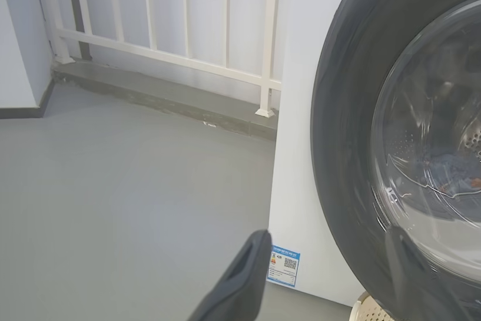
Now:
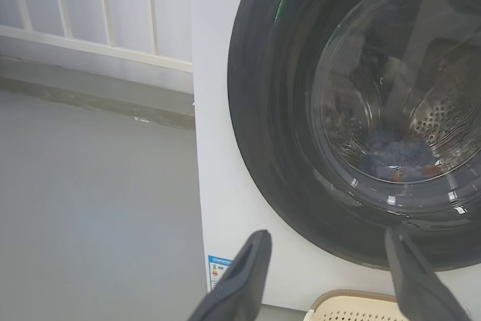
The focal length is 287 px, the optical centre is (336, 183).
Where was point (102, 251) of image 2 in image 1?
[175, 234]
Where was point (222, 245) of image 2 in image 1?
[283, 236]
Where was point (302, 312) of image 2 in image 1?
[349, 307]
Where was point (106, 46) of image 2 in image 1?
[184, 58]
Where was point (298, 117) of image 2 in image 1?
[364, 127]
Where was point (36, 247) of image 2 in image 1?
[121, 226]
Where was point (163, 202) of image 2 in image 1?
[226, 197]
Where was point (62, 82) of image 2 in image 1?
[145, 87]
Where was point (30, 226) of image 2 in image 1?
[117, 208]
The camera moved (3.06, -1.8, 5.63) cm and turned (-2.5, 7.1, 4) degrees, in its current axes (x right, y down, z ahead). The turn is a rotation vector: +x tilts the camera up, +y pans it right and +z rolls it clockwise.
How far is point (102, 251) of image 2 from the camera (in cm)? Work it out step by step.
Match in image 1: (175, 234)
Lens distortion: too large to triangulate
Depth by eye ~ 61.6 cm
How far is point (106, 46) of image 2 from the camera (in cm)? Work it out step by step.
Match in image 1: (184, 58)
Lens distortion: too large to triangulate
Depth by eye ~ 96.9 cm
